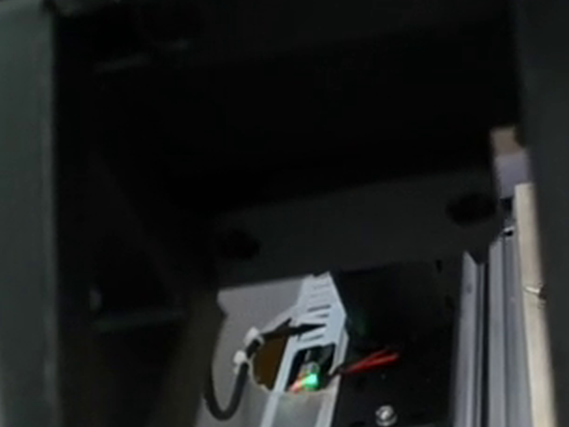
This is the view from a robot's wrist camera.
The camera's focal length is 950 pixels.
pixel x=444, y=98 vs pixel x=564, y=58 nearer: pixel x=564, y=58
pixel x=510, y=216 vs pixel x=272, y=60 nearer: pixel x=272, y=60
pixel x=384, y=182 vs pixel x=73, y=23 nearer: pixel x=73, y=23
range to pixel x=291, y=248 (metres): 0.161
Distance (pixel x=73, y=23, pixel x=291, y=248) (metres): 0.054
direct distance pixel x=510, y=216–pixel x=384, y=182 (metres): 0.552
